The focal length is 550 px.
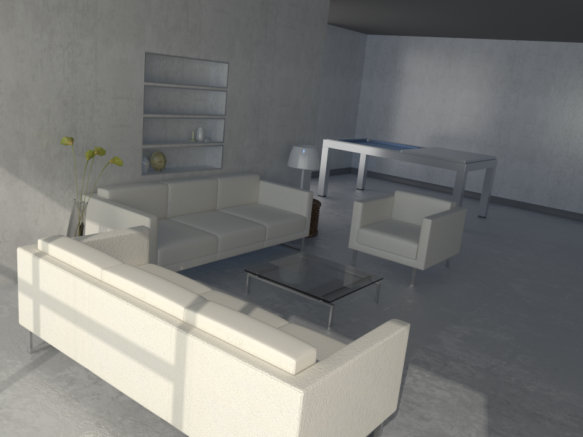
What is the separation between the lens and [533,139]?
27.1 feet

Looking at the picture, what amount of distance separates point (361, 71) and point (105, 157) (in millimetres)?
6569

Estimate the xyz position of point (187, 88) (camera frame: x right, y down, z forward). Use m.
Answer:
(-0.89, -1.12, 4.74)

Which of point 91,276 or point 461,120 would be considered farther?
point 461,120

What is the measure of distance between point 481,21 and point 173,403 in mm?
6108

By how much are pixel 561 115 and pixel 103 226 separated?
22.4 ft

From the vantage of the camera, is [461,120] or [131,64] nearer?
[131,64]

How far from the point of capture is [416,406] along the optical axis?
9.33 ft

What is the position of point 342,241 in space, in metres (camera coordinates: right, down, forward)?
(0.53, 0.24, 5.73)

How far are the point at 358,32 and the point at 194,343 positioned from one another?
8.41m

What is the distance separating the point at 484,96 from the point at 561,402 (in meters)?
6.54

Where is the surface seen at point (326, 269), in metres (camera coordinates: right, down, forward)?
(0.27, 0.39, 4.24)

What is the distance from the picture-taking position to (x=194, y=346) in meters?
2.10

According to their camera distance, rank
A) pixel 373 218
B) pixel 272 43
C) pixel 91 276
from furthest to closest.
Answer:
pixel 272 43 → pixel 373 218 → pixel 91 276

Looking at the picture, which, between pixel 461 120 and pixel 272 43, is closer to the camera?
pixel 272 43

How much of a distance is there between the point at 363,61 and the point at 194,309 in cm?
845

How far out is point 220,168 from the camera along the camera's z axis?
17.3 feet

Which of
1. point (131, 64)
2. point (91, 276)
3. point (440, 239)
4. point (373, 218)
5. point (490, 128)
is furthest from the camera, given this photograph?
point (490, 128)

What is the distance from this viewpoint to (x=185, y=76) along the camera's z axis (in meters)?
4.96

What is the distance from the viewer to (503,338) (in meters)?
3.75

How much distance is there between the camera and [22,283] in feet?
9.49

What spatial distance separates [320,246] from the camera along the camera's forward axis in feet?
18.0

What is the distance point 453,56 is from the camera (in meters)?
8.86
